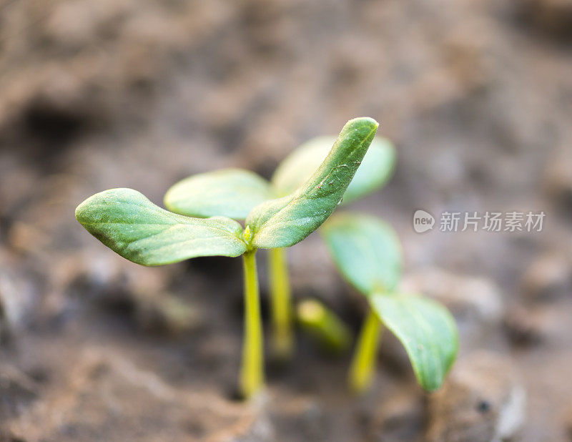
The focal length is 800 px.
### How long is it, the green leaf at [154, 229], in cm? No need to be exact. Tell me briefly.
Physically, the green leaf at [154, 229] is about 3 cm in length.

### What's the span of the plant stem at [252, 332] along its longest direction, in cm? No need to be exact. Tell me briefly.
Tip to tip, the plant stem at [252, 332] measures about 3 cm.

### dist the plant stem at [252, 332] to the green leaf at [154, 229], in cm? No need to be exact. Tell me briefly.
The distance from the plant stem at [252, 332] to the green leaf at [154, 229] is 4 cm.

### Estimate how far from the lens the green leaf at [154, 229] is. (Unit: cm) No need to be exact. Tell me briefly.
The green leaf at [154, 229] appears at a camera distance of 13 cm.

### From where this photo was taken, how far away is the plant stem at [252, 332], in cm? No need to be exact. Tell me briefly.
In this image, the depth of the plant stem at [252, 332] is roughly 16 cm.

